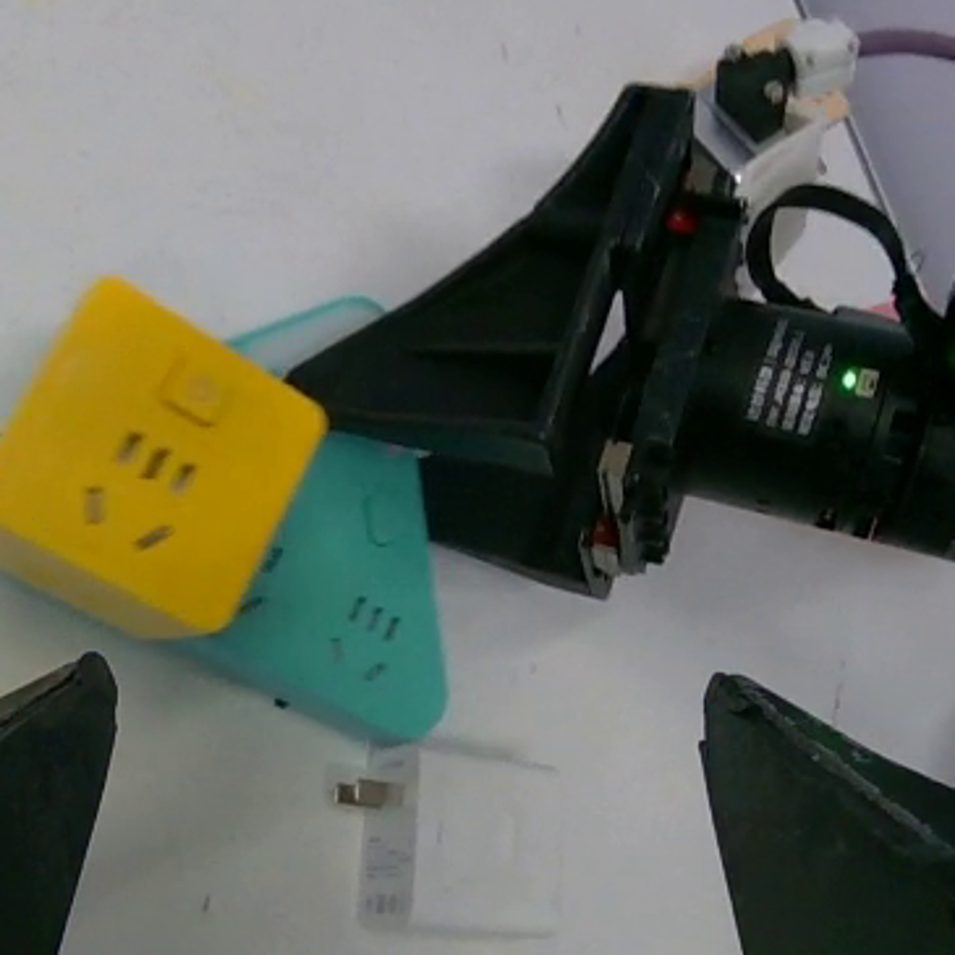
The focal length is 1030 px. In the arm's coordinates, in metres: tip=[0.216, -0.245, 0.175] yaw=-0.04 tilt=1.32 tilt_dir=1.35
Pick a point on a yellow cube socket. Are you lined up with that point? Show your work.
Yellow cube socket: at (139, 477)
Going straight down, the gripper lands at: (69, 816)
Offset right in the picture ~ -0.021 m (as if seen from straight overhead; perspective puts the point's pixel right of the landing spot)
Offset up in the picture ~ 0.058 m
Picture right, in the arm's axes = (cos(yaw), sin(yaw)) = (cos(-0.04), sin(-0.04)) = (0.999, -0.040)
Picture up, in the arm's axes = (-sin(yaw), cos(yaw)) = (0.040, 0.999)
Move = offset right * picture right + offset up * picture up = -0.021 * (0.999, -0.040) + 0.058 * (0.040, 0.999) = (-0.019, 0.059) m
Goal = tip + move = (0.216, -0.245) + (-0.019, 0.059) = (0.197, -0.186) m
Length of the move = sqrt((-0.019)**2 + 0.059**2) = 0.062 m
Lined up (within 0.02 m)? 0.062 >= 0.02, so no
